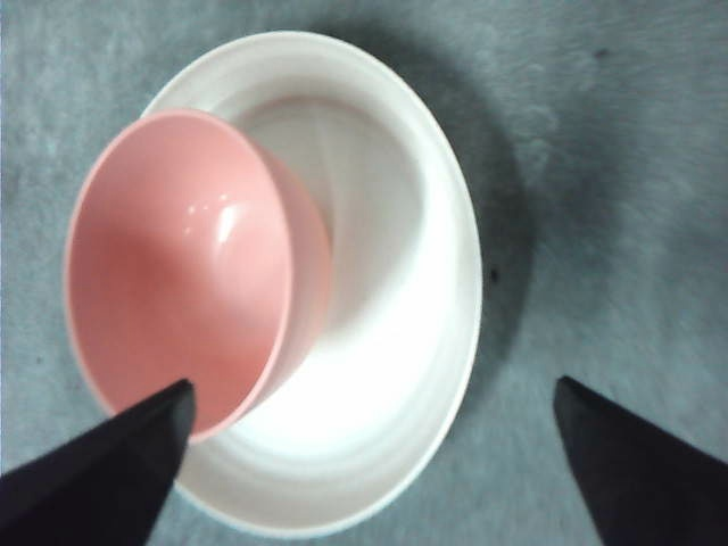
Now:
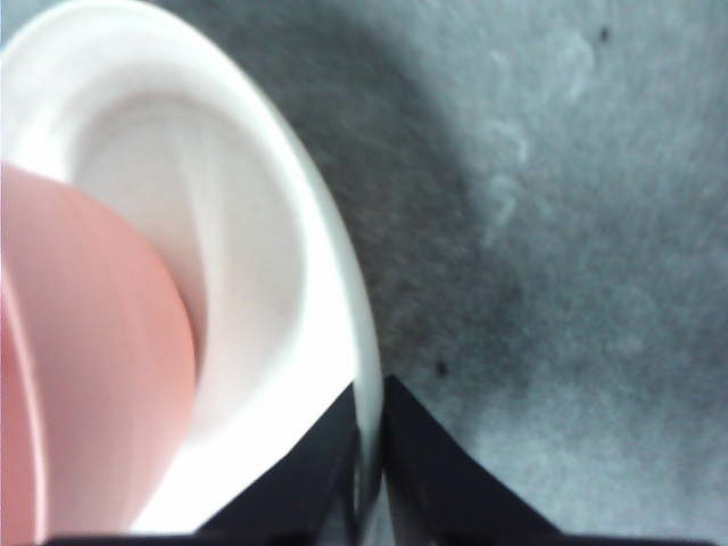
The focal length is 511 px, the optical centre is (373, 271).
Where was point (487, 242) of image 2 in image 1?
[529, 183]
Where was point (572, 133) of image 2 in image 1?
[585, 111]
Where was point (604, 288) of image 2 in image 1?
[607, 207]
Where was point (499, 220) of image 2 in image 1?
[537, 167]
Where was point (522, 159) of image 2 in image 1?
[552, 128]
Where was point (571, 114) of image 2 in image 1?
[584, 100]
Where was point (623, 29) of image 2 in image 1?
[615, 50]
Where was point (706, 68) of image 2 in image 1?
[666, 70]
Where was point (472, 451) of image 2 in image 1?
[516, 332]
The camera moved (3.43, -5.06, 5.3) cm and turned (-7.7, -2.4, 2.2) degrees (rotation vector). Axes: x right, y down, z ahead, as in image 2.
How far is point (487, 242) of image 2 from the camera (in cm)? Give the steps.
In image 1: (529, 183)
Lens distortion: small
Corrected for the turn = (529, 183) rotated by (7.7, 2.4, -2.2) degrees = (554, 102)
Shift in y = 102 - 242 = -140 px
Pixels from centre = 102 - 271 = -169 px
Depth = (focal length · move down - pixels from centre · move ahead) / shift = (511 · (-5.06) - (-169) · 5.3) / (-140) = (-2585.66 - (-895.7)) / (-140) = -1689.96 / (-140) = 12.1 cm
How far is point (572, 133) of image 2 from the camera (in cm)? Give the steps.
In image 1: (585, 111)
Lens distortion: small
Corrected for the turn = (585, 111) rotated by (7.7, 2.4, -2.2) degrees = (615, 19)
Shift in y = 19 - 133 = -114 px
Pixels from centre = 19 - 271 = -252 px
Depth = (focal length · move down - pixels from centre · move ahead) / shift = (511 · (-5.06) - (-252) · 5.3) / (-114) = (-2585.66 - (-1335.6)) / (-114) = -1250.06 / (-114) = 11.0 cm
